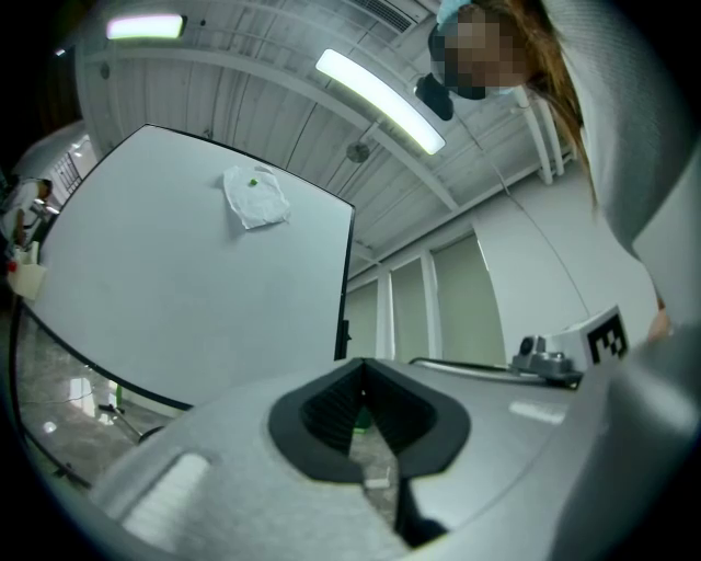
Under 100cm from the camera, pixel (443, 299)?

no

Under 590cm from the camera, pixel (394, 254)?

yes

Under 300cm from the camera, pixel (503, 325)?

yes

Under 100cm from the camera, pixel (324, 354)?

yes

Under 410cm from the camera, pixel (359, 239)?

yes

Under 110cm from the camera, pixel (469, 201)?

no

